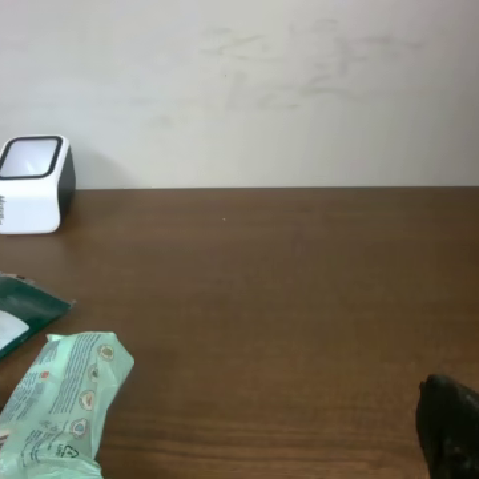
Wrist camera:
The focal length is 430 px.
Would you say the end effector should go up or down, in its camera view, to point directly at the mint wipes pack at (60, 398)? -> Down
The gripper must shift which way to line up with the mint wipes pack at (60, 398), left or right? -> Left
What's the forward offset of the mint wipes pack at (60, 398) from the fingertips along the tool axis in inches? -> ~5.0 in
